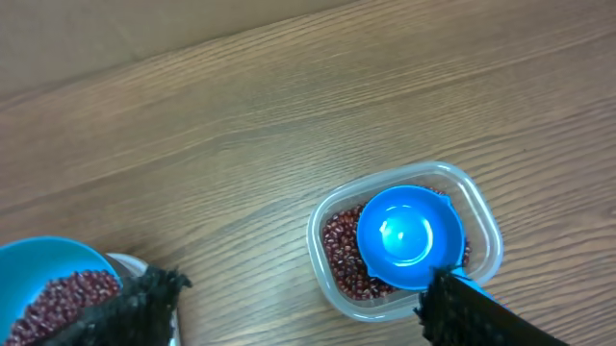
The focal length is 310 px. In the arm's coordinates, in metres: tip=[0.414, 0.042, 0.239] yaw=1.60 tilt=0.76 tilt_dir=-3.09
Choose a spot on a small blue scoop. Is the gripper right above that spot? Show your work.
Small blue scoop: at (409, 227)
Where the gripper would land: (312, 280)
Gap right in the picture ≈ 0.091 m
Gap up in the picture ≈ 0.048 m
Picture right, in the arm's axes = (cos(yaw), sin(yaw)) = (cos(1.60), sin(1.60)) = (-0.029, 1.000)
Picture up, in the arm's axes = (-sin(yaw), cos(yaw)) = (-1.000, -0.029)
Move = gap right × picture right + gap up × picture up = 0.091 × (-0.029, 1.000) + 0.048 × (-1.000, -0.029) = (-0.051, 0.090) m
Target = tip + move = (0.414, 0.042) + (-0.051, 0.090) = (0.363, 0.132) m
Distance to move = √((-0.051)² + 0.090²) = 0.103 m
Lined up (within 0.02 m)? 0.103 ≥ 0.02, so no
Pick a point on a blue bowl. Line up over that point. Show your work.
Blue bowl: at (39, 259)
Where the gripper would land: (312, 280)
Gap right in the picture ≈ -0.241 m
Gap up in the picture ≈ 0.016 m
Picture right, in the arm's axes = (cos(yaw), sin(yaw)) = (cos(1.60), sin(1.60)) = (-0.029, 1.000)
Picture up, in the arm's axes = (-sin(yaw), cos(yaw)) = (-1.000, -0.029)
Move = gap right × picture right + gap up × picture up = -0.241 × (-0.029, 1.000) + 0.016 × (-1.000, -0.029) = (-0.009, -0.241) m
Target = tip + move = (0.414, 0.042) + (-0.009, -0.241) = (0.405, -0.199) m
Distance to move = √((-0.009)² + (-0.241)²) = 0.241 m
Lined up already (within 0.02 m)? 0.241 ≥ 0.02, so no
